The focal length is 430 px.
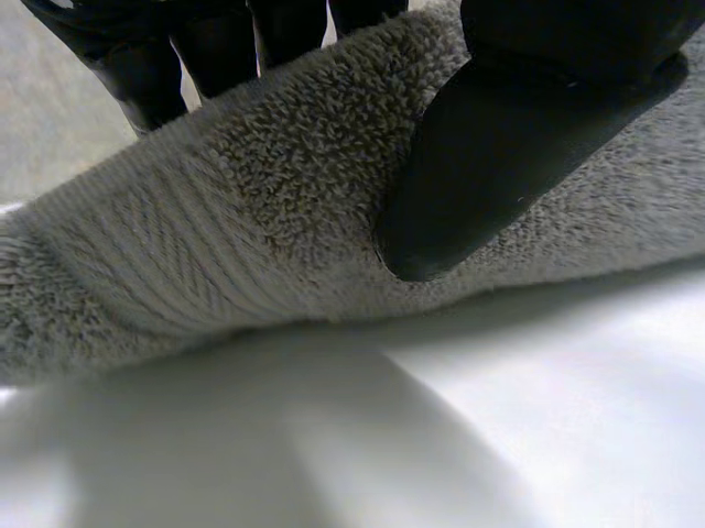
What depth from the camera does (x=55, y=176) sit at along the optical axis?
550 millimetres

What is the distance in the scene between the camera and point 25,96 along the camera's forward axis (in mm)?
513

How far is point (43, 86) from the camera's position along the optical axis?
1.703 ft

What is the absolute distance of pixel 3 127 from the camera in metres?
0.511
